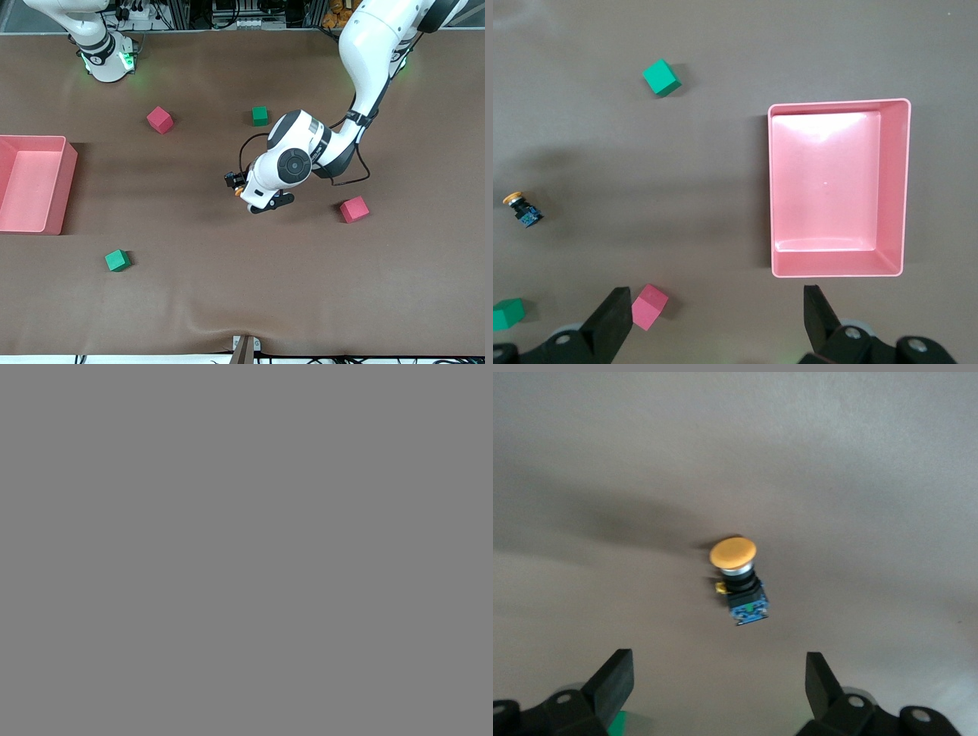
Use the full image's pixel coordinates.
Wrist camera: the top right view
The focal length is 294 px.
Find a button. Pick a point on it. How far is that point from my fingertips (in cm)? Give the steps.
Where the fingertips would meet: pixel (717, 289), depth ~ 16.4 cm
Button: pixel (522, 210), depth ~ 64.8 cm
Ahead = object depth - fingertip depth = 64.8 - 16.4 = 48.4 cm
Right of the fingertips ~ -46.8 cm
Down from the fingertips ~ 0.1 cm
Straight-line distance = sqrt(ahead**2 + right**2 + down**2) = sqrt(48.4**2 + (-46.8)**2 + 0.1**2) = 67.3 cm
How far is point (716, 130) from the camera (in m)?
0.62
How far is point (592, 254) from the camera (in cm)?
69.2
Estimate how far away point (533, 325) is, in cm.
73.8
